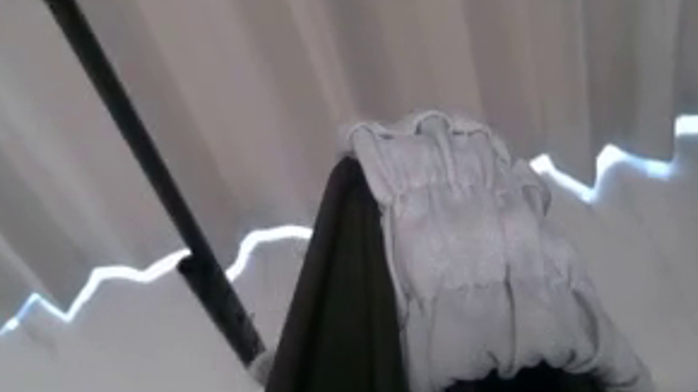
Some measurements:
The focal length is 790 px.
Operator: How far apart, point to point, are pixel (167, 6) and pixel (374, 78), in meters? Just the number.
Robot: 0.40
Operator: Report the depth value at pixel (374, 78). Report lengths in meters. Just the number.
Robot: 1.48
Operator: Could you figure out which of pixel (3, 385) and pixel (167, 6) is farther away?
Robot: pixel (3, 385)
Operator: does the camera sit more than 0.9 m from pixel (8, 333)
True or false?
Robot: true
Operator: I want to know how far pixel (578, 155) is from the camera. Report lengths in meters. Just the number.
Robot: 1.64
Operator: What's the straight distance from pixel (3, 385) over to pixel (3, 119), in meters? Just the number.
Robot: 0.61
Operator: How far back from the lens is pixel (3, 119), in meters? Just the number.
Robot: 1.44
